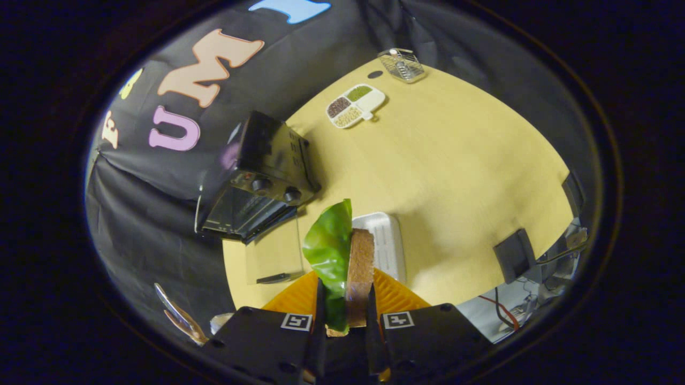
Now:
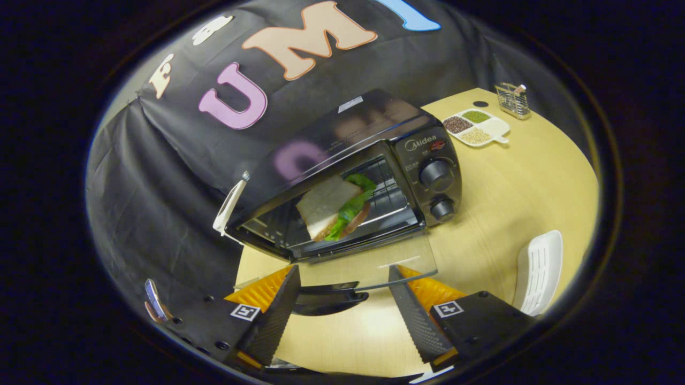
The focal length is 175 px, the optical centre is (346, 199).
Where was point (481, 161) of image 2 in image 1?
[347, 140]
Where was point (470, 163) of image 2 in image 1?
[336, 145]
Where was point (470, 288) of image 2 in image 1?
hidden
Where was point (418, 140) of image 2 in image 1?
[235, 178]
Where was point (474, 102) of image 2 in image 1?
[369, 74]
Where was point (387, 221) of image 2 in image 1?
[273, 206]
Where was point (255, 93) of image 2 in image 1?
[185, 122]
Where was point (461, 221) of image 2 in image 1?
[324, 197]
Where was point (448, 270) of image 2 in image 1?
hidden
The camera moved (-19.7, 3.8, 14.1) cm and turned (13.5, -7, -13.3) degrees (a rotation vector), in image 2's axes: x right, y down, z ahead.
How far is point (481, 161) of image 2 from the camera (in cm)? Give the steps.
In image 1: (347, 140)
Lens distortion: too large to triangulate
Estimated depth ≈ 27.5 cm
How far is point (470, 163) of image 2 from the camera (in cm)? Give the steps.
In image 1: (336, 145)
Lens distortion: too large to triangulate
Estimated depth ≈ 29.0 cm
